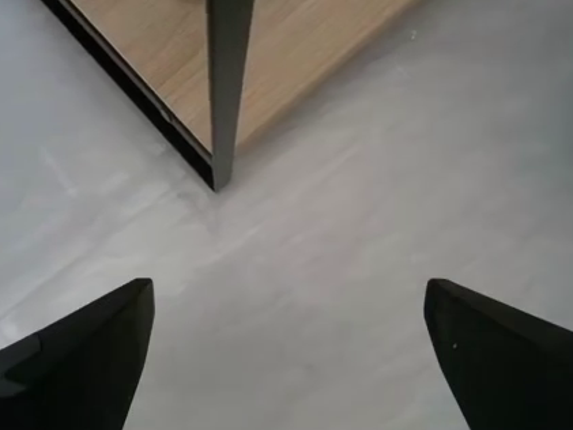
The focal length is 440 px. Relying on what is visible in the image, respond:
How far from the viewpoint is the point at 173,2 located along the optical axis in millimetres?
198

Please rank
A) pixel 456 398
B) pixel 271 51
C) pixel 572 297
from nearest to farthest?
pixel 456 398, pixel 271 51, pixel 572 297

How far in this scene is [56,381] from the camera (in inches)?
2.41

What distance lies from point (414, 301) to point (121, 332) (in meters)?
0.190

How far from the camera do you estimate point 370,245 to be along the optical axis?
0.800ft

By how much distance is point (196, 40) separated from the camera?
19.7cm

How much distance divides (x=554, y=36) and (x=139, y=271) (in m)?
0.285

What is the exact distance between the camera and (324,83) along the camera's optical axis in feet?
0.832

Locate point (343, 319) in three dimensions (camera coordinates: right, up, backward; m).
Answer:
(0.030, -0.055, -0.235)

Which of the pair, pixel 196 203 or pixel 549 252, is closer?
pixel 196 203

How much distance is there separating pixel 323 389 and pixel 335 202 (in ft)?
0.323

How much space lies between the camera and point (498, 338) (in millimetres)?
82

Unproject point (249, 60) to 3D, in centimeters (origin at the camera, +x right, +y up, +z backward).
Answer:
(-1.7, 7.0, -19.9)

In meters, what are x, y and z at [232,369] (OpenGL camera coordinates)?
(-0.028, -0.079, -0.221)

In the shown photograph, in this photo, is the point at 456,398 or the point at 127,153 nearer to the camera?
the point at 456,398

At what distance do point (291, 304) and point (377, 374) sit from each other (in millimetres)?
58

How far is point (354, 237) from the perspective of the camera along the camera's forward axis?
24.3cm

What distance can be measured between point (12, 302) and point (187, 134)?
0.404ft

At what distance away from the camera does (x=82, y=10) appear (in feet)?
0.629

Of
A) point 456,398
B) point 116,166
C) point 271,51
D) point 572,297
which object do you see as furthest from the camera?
point 572,297

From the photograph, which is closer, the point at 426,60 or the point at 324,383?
the point at 324,383

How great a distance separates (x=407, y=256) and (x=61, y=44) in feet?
0.728

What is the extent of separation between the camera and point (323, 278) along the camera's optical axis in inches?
9.31
